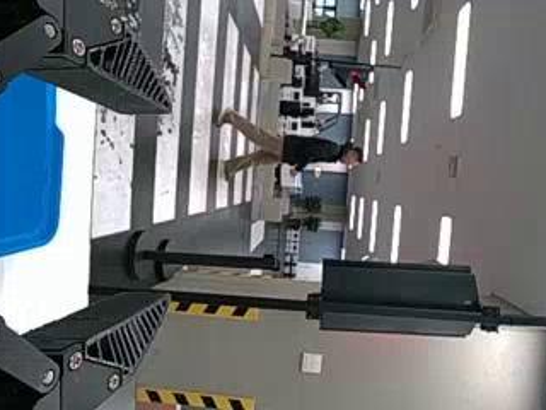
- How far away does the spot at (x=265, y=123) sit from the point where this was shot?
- It's about 749 cm away.
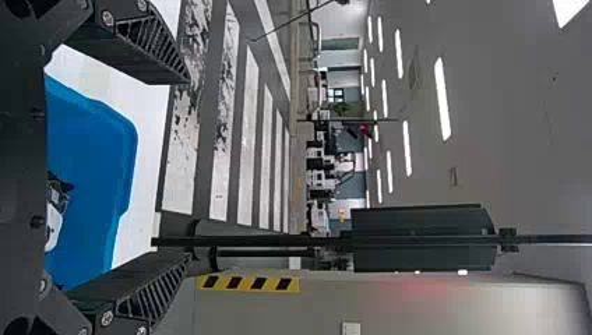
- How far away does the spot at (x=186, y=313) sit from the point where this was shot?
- It's about 215 cm away.
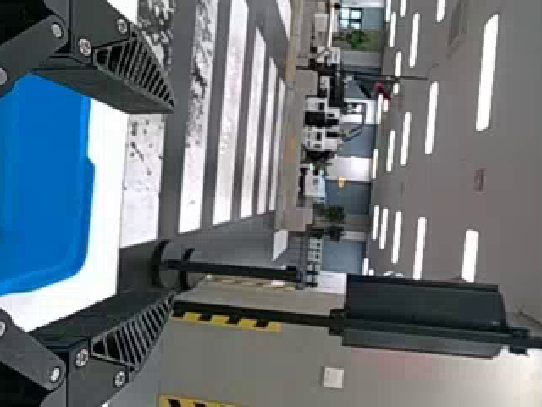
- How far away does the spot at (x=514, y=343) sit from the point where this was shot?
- It's about 145 cm away.
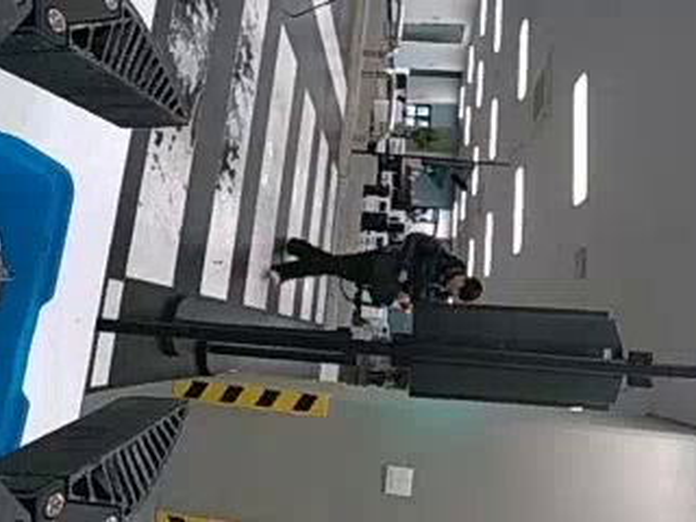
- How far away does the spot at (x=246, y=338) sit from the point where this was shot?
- It's about 165 cm away.
